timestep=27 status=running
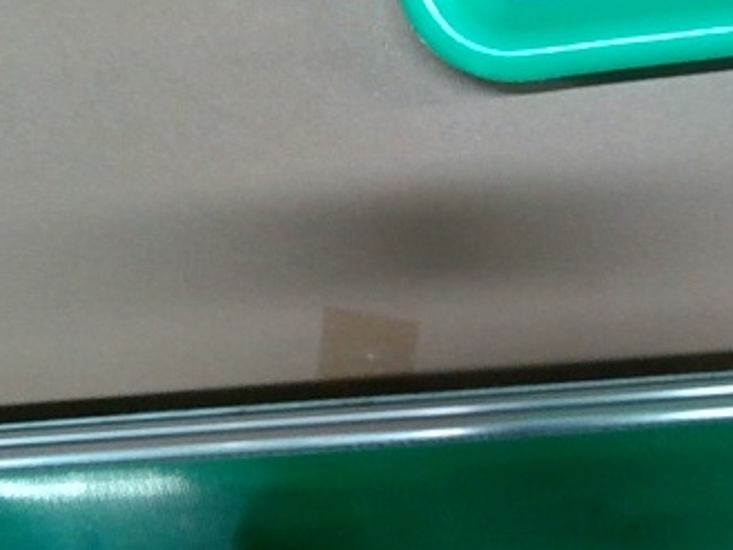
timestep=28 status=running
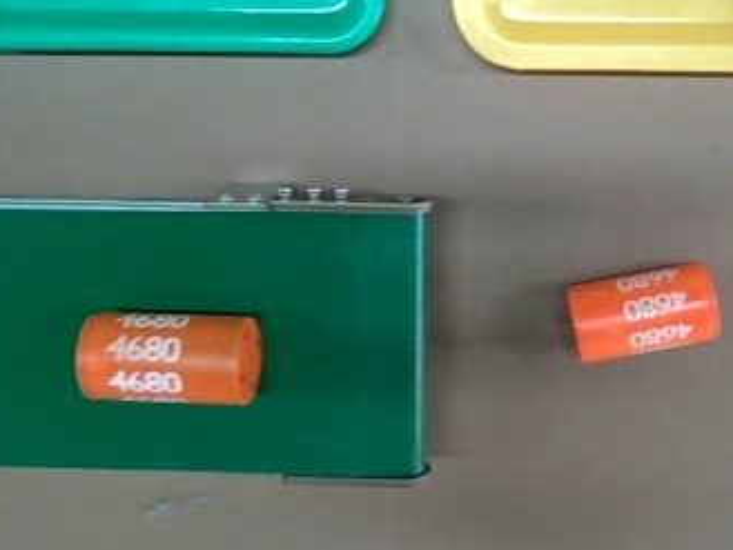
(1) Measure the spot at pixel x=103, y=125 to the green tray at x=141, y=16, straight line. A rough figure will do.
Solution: 7 centimetres.
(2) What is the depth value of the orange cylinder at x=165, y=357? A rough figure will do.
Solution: 45 centimetres.
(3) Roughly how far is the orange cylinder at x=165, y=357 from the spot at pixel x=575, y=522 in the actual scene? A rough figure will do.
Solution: 29 centimetres.
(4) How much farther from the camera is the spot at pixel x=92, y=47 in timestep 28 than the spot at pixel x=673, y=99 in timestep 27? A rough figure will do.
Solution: 26 centimetres.
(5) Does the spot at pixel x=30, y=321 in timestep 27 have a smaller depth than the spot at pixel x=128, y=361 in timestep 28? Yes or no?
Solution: Yes.
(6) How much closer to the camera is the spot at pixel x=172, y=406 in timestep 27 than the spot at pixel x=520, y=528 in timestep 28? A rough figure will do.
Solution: 28 centimetres.
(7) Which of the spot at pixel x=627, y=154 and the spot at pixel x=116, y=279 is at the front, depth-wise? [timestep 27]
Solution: The spot at pixel x=627, y=154.
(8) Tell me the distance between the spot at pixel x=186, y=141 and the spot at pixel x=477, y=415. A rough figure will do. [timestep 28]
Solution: 24 centimetres.
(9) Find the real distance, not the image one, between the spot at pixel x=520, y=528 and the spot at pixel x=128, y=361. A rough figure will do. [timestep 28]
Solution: 28 centimetres.
